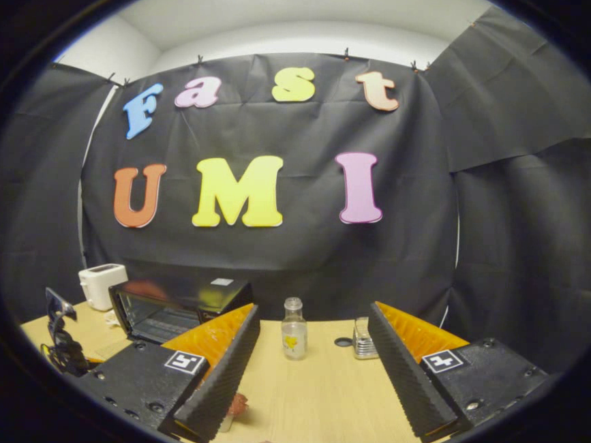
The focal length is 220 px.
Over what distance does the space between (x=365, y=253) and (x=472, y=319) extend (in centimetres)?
54.0

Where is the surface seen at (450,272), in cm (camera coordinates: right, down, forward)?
(63.9, 24.2, 72.3)

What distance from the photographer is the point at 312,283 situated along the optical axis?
763 mm

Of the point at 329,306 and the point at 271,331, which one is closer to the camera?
the point at 271,331

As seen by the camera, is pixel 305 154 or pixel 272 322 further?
pixel 305 154

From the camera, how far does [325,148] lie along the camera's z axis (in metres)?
0.782

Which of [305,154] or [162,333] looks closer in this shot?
[162,333]

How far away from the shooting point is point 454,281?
0.691 metres

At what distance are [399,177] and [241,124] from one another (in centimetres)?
68.3

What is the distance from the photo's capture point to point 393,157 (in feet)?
2.493

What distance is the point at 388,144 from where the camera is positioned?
759 millimetres

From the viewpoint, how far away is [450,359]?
0.052 meters

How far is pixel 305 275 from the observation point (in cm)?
76.6

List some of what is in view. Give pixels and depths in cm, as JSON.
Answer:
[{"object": "oven", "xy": [172, 306], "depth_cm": 38.1}]

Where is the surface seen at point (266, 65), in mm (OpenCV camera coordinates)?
(-164, -882, 819)

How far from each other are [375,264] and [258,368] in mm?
571

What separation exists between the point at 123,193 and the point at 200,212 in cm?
42.9

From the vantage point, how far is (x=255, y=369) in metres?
0.403
